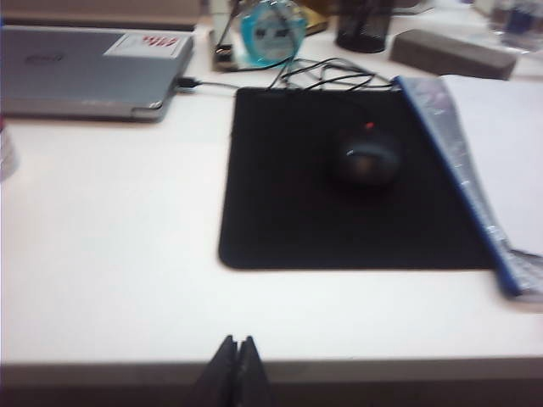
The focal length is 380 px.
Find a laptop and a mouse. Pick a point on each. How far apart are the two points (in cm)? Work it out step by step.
Laptop: at (98, 69), depth ≈ 44.4 cm
Mouse: at (366, 157), depth ≈ 31.1 cm
Difference in the image plane ≈ 30.0 cm
Depth difference = 44.4 − 31.1 = 13.3 cm
Straight-line distance = √(difference in the image plane² + depth difference²) = √(30.0² + 13.3²) = 32.8 cm
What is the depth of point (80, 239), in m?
0.270
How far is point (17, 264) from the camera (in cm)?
25.0
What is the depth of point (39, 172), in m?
0.327
